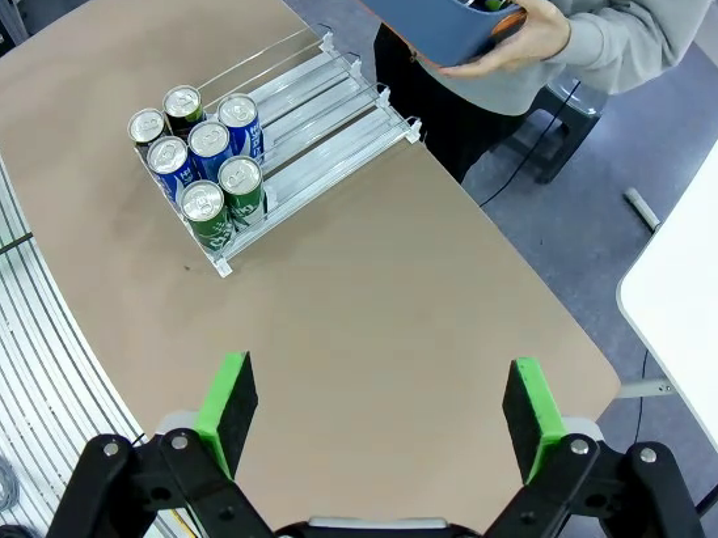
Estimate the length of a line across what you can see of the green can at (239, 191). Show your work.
True size ≈ 4.7 cm
Opposite edges: (226, 197), (263, 183)
Size in the image = sqrt((263 - 226)^2 + (197 - 183)^2) = 40 px
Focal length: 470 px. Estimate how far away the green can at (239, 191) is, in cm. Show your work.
Distance = focal length * true size / size in the image = 470 * 4.7 / 40 = 55.2 cm
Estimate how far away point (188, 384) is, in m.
0.580
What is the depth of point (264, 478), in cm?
55.5
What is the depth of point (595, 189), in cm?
185.6
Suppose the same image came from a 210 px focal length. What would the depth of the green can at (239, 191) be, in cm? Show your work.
Distance = focal length * true size / size in the image = 210 * 4.7 / 40 = 24.7 cm
